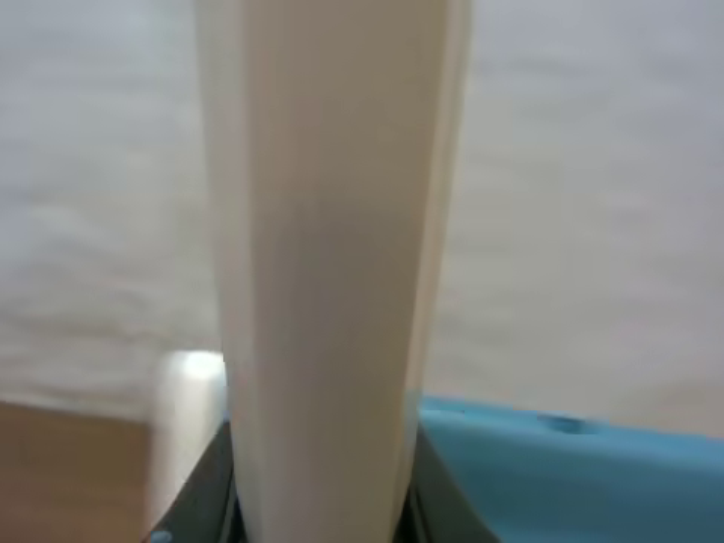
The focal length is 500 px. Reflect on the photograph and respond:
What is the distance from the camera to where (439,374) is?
1.633 feet

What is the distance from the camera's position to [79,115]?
426 mm

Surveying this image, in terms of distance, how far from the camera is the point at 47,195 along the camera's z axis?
0.451 meters

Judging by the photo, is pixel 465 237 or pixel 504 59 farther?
pixel 465 237

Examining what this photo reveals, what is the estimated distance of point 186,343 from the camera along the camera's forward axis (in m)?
0.495

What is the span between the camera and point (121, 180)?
0.444 metres

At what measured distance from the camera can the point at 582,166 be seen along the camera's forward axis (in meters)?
0.433

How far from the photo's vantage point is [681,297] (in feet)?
1.538

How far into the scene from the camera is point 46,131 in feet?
1.417

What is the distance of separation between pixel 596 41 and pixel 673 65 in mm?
63

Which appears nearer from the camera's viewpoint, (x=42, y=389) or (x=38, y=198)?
(x=38, y=198)

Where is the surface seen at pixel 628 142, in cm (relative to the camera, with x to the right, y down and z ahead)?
(21.8, -10.6, 42.7)

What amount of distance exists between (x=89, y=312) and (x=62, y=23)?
0.273 metres

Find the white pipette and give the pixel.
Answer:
(328, 227)

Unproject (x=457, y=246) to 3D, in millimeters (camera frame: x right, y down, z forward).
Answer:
(85, -22, 457)

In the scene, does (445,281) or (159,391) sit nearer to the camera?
(445,281)

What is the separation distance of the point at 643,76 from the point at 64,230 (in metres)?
0.529

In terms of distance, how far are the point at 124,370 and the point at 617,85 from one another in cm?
53.3
